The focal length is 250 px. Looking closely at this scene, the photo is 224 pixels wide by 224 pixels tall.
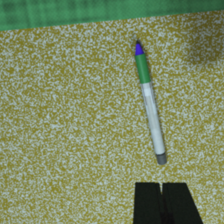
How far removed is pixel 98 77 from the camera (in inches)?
7.83

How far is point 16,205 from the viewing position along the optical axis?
245 millimetres

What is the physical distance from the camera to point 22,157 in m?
0.228

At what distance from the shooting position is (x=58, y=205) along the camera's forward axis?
241mm

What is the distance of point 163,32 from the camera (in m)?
0.183

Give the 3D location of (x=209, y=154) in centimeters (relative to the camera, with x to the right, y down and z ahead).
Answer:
(8.3, 3.5, 21.1)

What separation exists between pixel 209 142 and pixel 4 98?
0.172 m

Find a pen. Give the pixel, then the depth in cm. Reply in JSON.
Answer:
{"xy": [150, 104], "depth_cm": 19.3}

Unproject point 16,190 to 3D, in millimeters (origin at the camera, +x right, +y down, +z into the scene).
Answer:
(-87, 71, 239)

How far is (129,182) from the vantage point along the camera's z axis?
0.226m

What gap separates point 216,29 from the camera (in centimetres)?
17.9

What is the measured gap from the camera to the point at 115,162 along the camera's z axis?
221 millimetres
